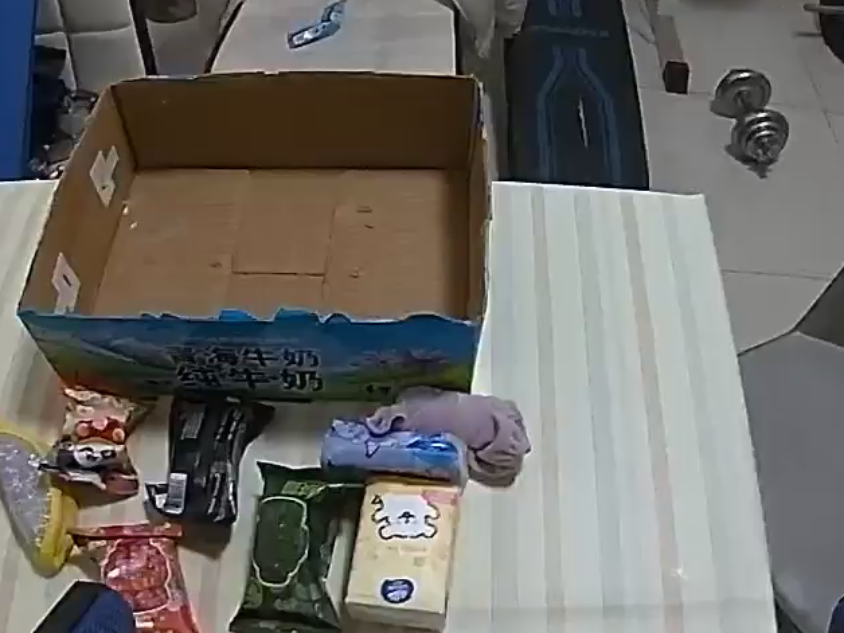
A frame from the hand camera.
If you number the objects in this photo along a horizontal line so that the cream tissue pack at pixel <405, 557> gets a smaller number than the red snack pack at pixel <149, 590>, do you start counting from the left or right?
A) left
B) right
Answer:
B
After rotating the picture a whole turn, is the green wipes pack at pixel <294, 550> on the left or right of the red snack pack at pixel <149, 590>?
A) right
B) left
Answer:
A
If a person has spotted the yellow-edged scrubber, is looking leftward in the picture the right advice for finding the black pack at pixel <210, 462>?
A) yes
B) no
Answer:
B
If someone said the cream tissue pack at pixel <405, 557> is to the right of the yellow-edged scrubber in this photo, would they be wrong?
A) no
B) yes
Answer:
A
